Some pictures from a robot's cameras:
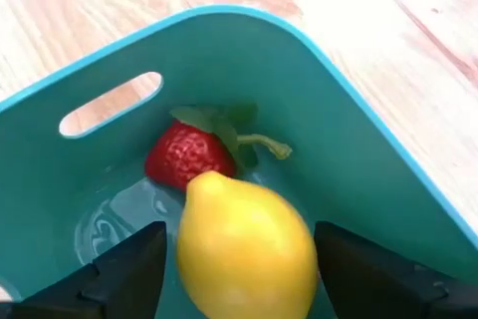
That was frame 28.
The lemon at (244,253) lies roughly 0.02 m from the fingertips.
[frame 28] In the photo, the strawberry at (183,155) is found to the left of the gripper.
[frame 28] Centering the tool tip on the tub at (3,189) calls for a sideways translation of 0.07 m left.
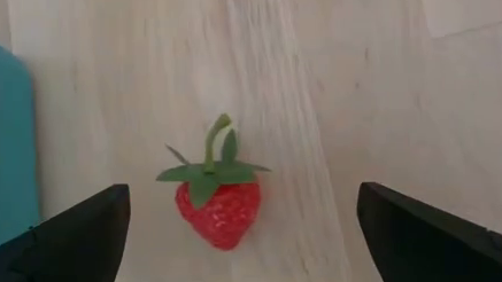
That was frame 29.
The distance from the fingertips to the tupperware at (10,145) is 0.11 m.
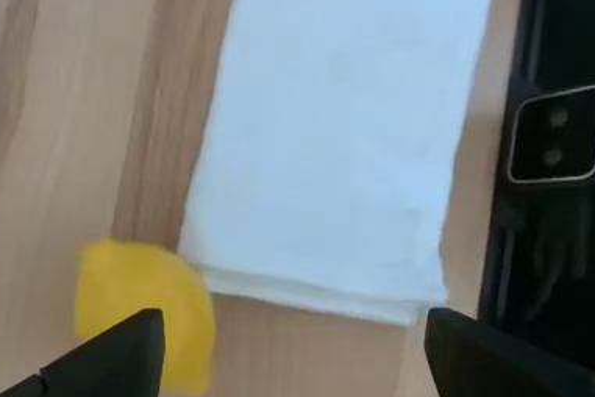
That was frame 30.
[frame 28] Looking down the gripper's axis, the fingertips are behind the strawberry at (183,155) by 0.02 m.
